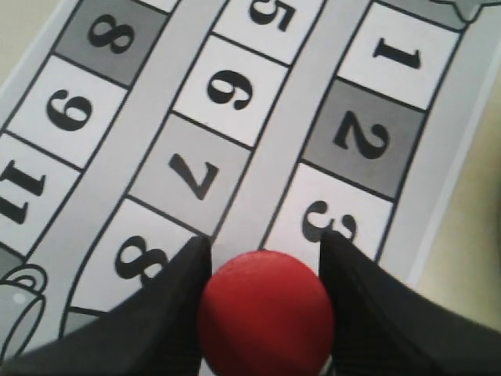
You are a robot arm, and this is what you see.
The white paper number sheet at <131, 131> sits 0.186m from the camera.
